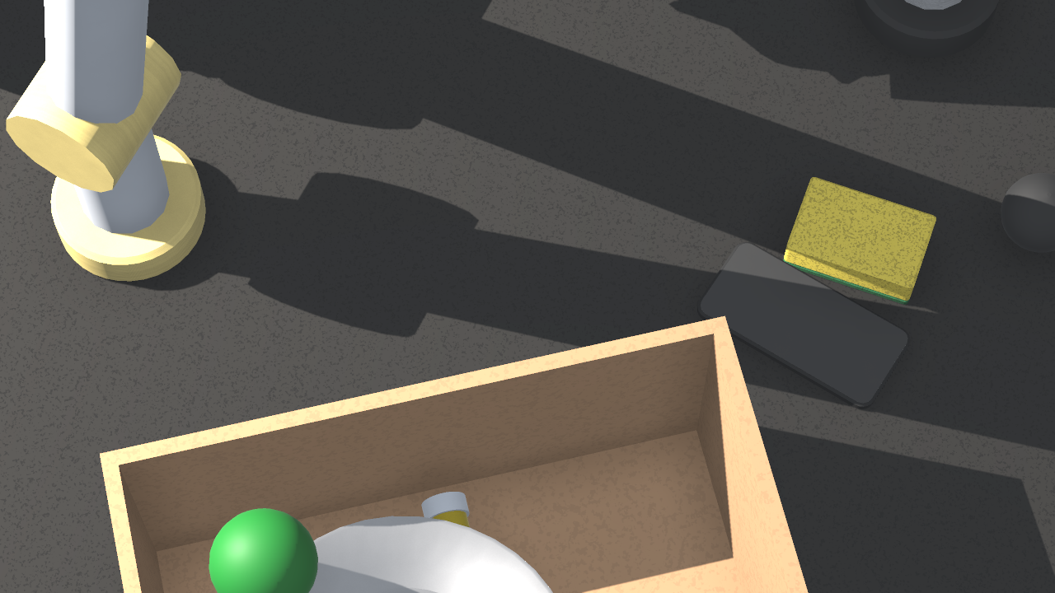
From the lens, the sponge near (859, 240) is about 1.69 metres away.
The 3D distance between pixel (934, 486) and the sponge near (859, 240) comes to 0.18 metres.
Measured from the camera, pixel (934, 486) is 1.65 metres away.
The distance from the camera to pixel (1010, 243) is 1.73 metres.
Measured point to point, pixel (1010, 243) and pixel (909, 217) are 0.08 metres apart.
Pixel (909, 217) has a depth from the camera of 1.70 metres.
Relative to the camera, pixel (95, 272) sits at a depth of 1.71 metres.
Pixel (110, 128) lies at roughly 1.54 metres from the camera.
